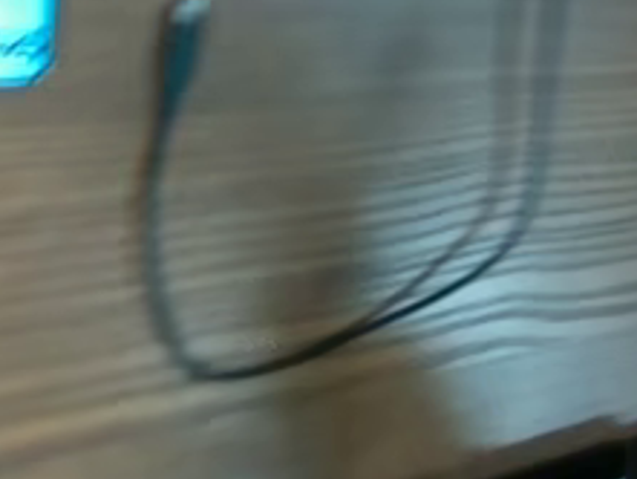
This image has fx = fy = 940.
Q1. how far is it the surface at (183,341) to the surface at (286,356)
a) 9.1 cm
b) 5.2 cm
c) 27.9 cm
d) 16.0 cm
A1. b) 5.2 cm

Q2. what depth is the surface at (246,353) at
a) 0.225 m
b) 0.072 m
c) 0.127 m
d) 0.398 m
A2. d) 0.398 m

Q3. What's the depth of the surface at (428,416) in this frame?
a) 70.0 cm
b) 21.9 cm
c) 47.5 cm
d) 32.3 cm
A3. c) 47.5 cm

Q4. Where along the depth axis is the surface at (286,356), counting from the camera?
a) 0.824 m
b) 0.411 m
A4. b) 0.411 m

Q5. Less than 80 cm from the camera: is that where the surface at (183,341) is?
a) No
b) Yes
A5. b) Yes

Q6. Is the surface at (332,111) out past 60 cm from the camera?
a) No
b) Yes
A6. a) No

